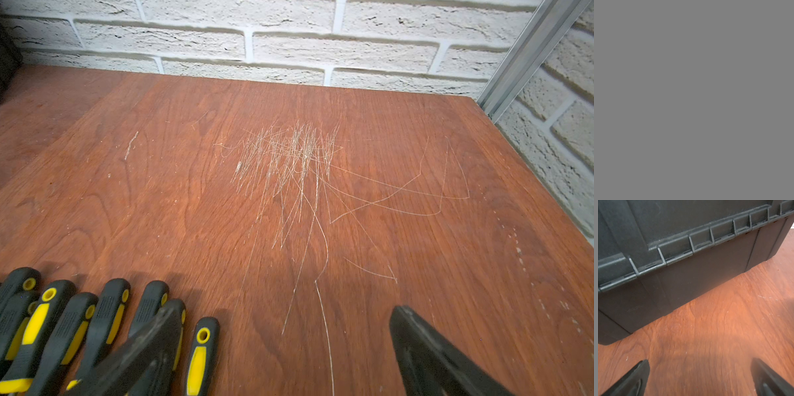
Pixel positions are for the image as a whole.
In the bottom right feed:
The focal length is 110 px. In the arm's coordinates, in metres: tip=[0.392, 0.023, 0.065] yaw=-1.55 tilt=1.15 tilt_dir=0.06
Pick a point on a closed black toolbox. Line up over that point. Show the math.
Closed black toolbox: pixel (665, 250)
Going straight down, the gripper lands at: (704, 372)
Offset right in the picture ≈ -0.030 m
Offset up in the picture ≈ 0.079 m
Picture right, in the arm's axes = (cos(yaw), sin(yaw)) = (cos(-1.55), sin(-1.55)) = (0.021, -1.000)
Picture up, in the arm's axes = (-sin(yaw), cos(yaw)) = (1.000, 0.021)
Move = offset right × picture right + offset up × picture up = -0.030 × (0.021, -1.000) + 0.079 × (1.000, 0.021) = (0.078, 0.032) m
New position = tip + move = (0.392, 0.023) + (0.078, 0.032) = (0.470, 0.055) m
Distance to move = √(0.078² + 0.032²) = 0.084 m
Lined up before moving (within 0.02 m)? 0.084 ≥ 0.02, so no
